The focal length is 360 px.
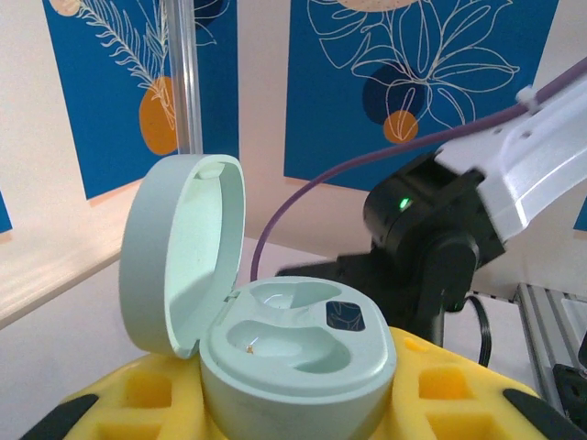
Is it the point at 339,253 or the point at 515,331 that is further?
the point at 339,253

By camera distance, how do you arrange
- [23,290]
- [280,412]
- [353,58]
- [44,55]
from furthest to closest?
1. [353,58]
2. [23,290]
3. [44,55]
4. [280,412]

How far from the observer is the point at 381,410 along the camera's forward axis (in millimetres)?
65

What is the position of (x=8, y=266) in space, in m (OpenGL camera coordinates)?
(-0.419, -0.069, -0.524)

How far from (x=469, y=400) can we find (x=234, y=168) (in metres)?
0.068

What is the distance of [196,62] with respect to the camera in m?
0.763

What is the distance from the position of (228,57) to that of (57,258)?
19.47 inches

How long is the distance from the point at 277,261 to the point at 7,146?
1.513 feet

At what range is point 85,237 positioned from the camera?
2.092 feet

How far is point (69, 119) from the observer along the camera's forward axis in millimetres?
567

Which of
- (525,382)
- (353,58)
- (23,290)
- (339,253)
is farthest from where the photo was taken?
(339,253)

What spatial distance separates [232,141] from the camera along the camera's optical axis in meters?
0.807

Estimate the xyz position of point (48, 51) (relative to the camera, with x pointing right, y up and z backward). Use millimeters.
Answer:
(-357, 244, -519)

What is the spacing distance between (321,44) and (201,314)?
670 millimetres

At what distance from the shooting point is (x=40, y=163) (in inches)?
21.25

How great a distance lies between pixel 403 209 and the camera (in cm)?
22.3

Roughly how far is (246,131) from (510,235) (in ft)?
2.119

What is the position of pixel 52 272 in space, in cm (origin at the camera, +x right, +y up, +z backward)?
(-39.9, -8.8, -59.0)

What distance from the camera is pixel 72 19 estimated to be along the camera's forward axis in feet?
1.782

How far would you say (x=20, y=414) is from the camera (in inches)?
15.65

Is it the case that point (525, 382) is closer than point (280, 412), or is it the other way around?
point (280, 412)

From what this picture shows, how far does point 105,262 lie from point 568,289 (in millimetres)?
862

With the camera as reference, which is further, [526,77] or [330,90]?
[330,90]
